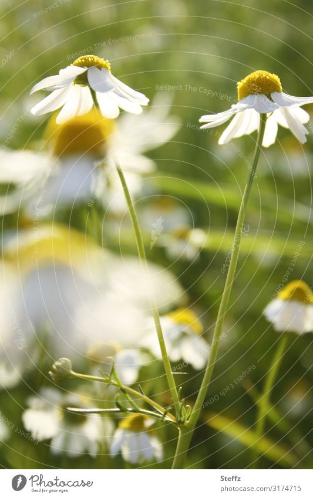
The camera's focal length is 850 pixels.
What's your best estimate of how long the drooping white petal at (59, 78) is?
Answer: Along its longest axis, the drooping white petal at (59, 78) measures 0.010 m.
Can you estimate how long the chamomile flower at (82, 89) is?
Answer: At its longest, the chamomile flower at (82, 89) measures roughly 0.020 m.
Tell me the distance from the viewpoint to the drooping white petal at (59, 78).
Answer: The depth of the drooping white petal at (59, 78) is 0.145 m.
